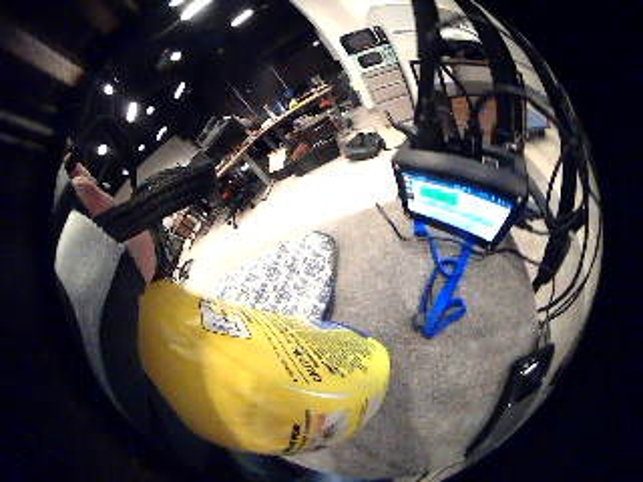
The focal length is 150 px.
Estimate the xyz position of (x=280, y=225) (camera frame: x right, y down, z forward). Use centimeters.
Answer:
(-44.2, -5.9, 142.4)

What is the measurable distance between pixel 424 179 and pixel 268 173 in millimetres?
2357

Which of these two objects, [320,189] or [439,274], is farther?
[320,189]

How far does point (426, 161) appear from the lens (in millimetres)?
109

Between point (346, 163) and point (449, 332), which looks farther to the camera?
point (346, 163)

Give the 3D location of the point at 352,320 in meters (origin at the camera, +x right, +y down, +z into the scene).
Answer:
(0.032, 0.109, 0.169)

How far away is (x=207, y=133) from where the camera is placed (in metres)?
3.502

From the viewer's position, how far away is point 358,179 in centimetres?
117.2

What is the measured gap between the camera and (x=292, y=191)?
170.5 centimetres

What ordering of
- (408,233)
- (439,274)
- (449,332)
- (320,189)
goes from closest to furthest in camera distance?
(449,332)
(439,274)
(408,233)
(320,189)

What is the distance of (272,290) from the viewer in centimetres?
22.8

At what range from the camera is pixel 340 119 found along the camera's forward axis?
1827 millimetres

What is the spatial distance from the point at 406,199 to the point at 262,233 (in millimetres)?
1572

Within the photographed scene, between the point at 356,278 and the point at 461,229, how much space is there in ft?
0.474

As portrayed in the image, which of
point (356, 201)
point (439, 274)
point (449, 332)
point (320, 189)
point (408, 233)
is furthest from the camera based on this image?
point (320, 189)

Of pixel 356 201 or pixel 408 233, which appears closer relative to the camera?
pixel 408 233

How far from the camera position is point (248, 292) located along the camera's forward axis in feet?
0.761

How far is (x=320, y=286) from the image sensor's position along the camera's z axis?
7.60 inches

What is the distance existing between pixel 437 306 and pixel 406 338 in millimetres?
48

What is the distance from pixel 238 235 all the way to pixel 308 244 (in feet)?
6.657

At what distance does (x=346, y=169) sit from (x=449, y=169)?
53.60 inches

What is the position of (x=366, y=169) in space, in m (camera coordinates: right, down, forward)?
(0.337, -0.521, 1.186)

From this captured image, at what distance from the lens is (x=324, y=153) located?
152.9 centimetres
